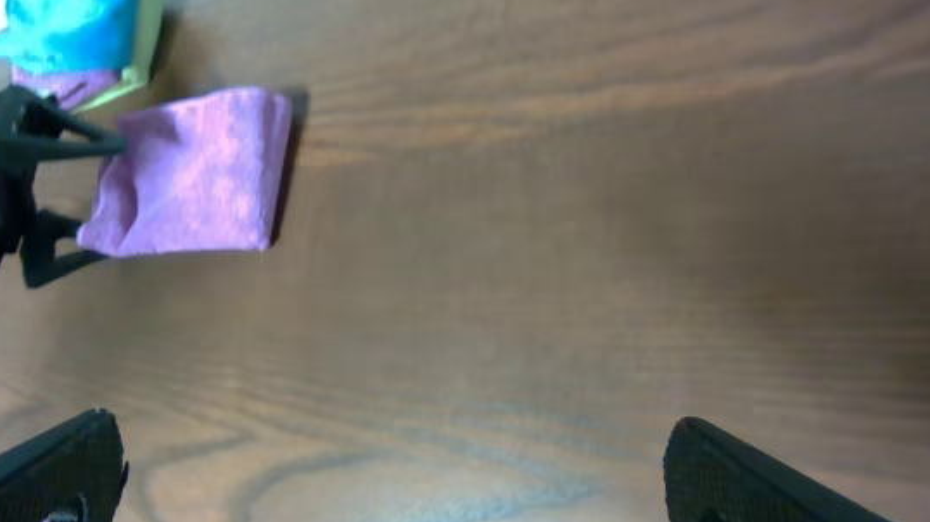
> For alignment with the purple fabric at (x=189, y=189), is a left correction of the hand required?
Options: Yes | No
Yes
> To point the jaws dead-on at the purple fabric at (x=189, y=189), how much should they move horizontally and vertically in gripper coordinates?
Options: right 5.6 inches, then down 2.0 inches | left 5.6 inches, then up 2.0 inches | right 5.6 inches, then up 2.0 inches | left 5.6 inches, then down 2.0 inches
left 5.6 inches, then down 2.0 inches
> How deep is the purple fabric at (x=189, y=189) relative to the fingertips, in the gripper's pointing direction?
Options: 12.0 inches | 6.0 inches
12.0 inches
